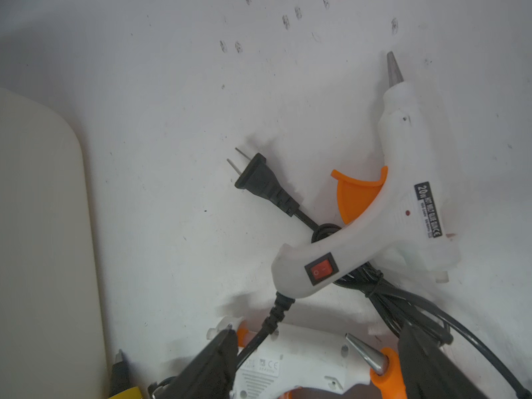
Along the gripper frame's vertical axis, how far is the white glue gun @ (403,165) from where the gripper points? You'd move 4.9cm up.
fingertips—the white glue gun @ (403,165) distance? I'd put it at 9.9cm.
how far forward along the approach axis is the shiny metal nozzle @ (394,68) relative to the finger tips I'd say 10.4cm.
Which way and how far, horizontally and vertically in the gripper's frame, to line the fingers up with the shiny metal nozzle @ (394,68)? Go 5.9cm right and 9.6cm up.
